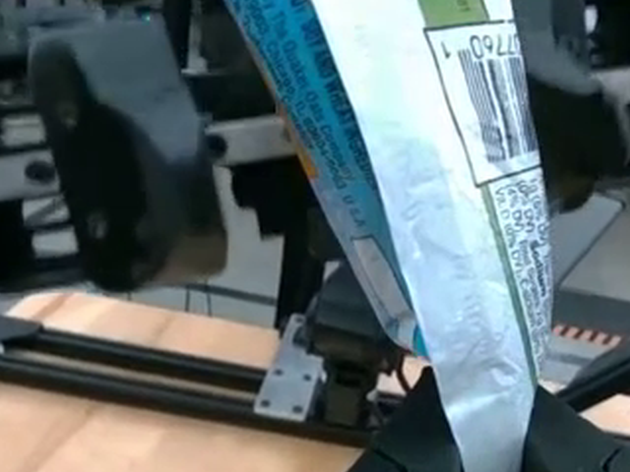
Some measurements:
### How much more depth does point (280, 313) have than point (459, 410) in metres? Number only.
1.008

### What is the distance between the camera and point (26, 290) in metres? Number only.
0.171

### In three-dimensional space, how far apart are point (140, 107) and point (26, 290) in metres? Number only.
0.060

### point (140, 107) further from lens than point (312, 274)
No.

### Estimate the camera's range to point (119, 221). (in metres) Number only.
0.151

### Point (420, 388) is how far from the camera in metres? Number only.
0.093

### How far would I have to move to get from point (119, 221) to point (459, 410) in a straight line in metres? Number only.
0.100

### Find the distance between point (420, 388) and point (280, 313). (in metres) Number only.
0.999

